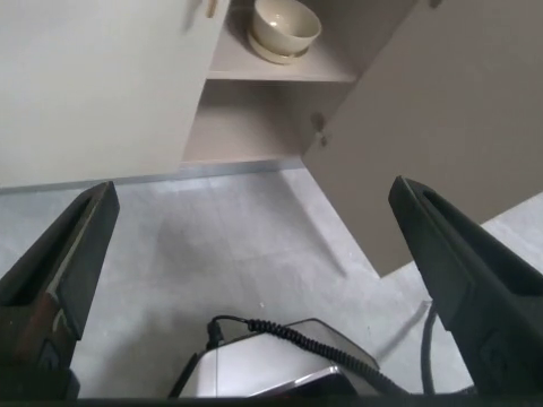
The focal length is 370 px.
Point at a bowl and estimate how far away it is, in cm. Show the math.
Location: (293, 23)
Opposite edges: (251, 27), (320, 27)
Apparent span = 320 − 251 = 69 px
True span ≈ 14.9 cm
Distance from the camera = focal length × true span / apparent span = 370 × 14.9 / 69 = 79.9 cm
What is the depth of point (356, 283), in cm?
106.4
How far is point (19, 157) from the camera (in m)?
0.723
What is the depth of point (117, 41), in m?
0.560
